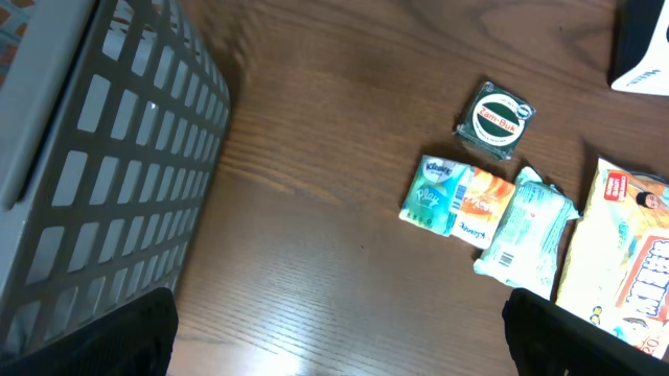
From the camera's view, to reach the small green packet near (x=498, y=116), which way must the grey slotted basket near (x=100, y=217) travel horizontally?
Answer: Right.
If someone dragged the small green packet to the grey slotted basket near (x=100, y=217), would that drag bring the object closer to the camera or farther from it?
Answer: Closer.
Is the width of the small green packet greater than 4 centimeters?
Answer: Yep.
